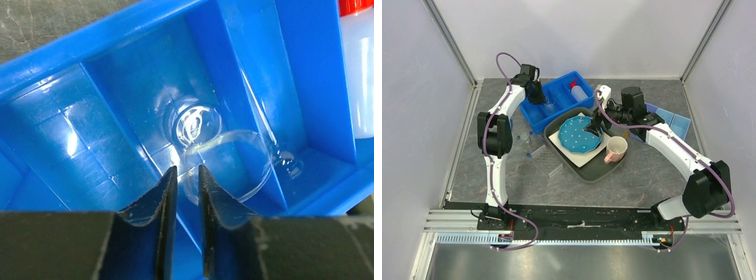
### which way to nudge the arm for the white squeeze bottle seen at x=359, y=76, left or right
right

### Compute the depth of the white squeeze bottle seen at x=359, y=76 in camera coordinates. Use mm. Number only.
188

